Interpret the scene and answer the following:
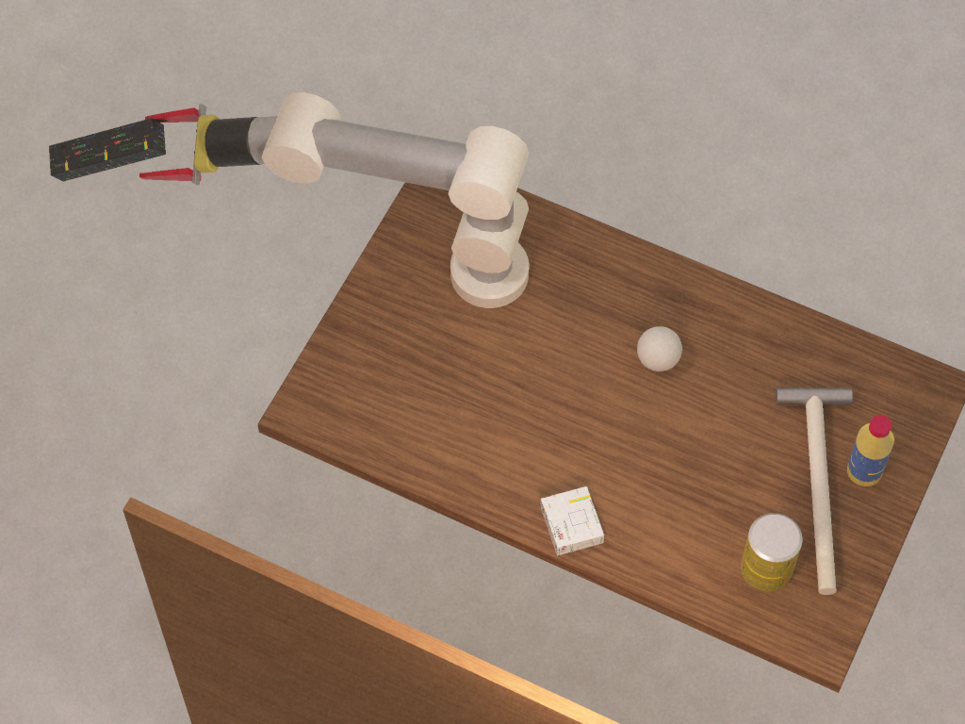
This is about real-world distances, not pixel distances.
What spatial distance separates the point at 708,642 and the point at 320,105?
1301 millimetres

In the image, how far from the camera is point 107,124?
447.8 cm

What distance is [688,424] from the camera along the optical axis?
128.07 inches

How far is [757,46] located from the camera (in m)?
4.582

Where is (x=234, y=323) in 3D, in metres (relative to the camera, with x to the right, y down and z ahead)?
(-0.477, -0.073, 4.255)

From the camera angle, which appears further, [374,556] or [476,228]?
[374,556]

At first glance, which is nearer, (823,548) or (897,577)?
(823,548)

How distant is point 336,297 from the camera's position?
3.356m

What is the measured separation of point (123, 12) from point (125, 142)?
136.3 centimetres

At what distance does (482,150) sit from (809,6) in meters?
1.740

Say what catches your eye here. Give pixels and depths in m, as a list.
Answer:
- ball (659,349): 3.243 m

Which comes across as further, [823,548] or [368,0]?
[368,0]

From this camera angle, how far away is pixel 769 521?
3056mm

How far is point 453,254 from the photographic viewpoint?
3253 mm

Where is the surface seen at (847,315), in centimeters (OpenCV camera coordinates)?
(70.4, -9.0, 427.0)

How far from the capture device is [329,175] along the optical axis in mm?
4421

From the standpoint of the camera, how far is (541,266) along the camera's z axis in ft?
11.103

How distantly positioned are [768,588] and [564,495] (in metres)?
0.317
